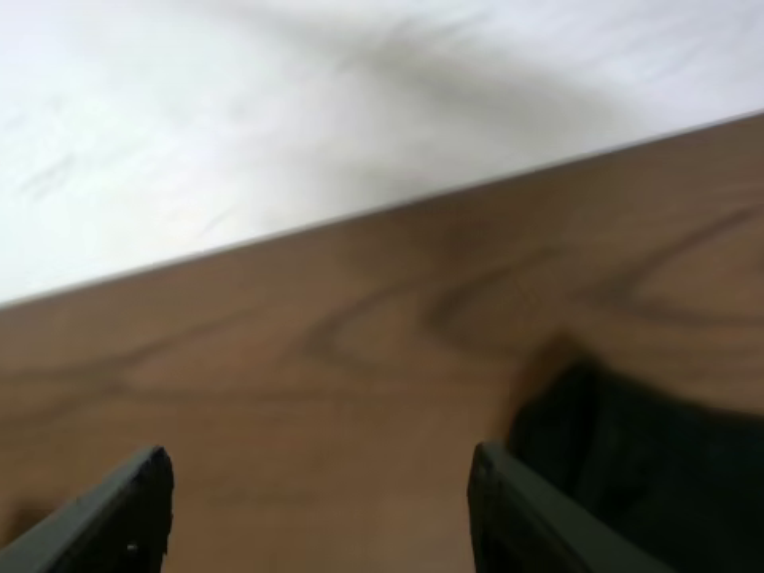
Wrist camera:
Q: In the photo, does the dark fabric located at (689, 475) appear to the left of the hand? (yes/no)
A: No
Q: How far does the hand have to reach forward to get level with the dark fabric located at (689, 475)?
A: Approx. 0.129m
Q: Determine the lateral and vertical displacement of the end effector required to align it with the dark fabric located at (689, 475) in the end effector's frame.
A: 0.202m right, 0.136m down
